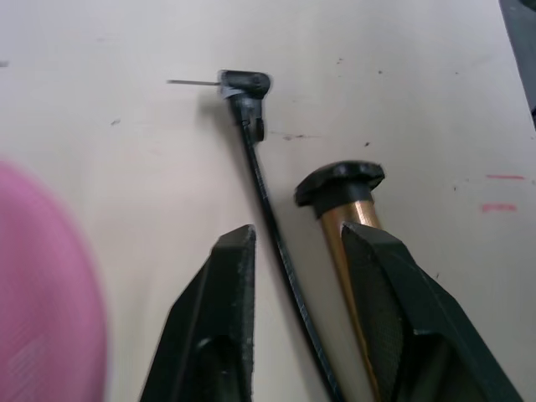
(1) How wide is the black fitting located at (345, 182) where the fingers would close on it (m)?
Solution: 0.019 metres
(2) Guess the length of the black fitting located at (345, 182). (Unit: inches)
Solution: 1.7 inches
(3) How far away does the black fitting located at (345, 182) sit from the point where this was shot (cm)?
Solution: 15.2 centimetres
